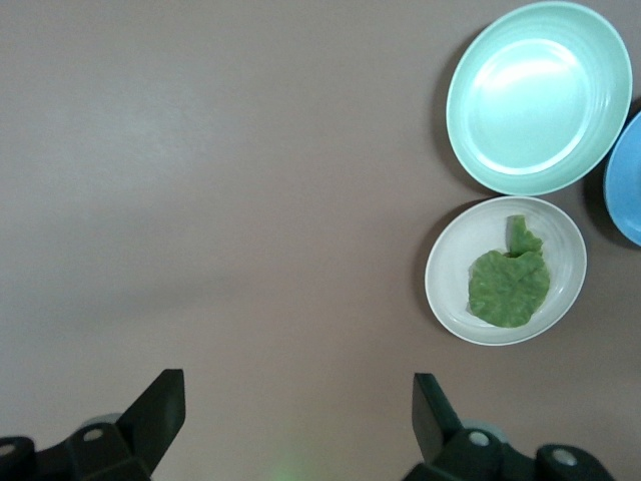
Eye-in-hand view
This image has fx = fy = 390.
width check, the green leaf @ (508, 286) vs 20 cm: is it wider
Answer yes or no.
no
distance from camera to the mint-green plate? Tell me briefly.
It's roughly 43.4 cm from the lens.
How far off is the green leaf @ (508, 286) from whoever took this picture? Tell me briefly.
Approximately 49.4 cm.
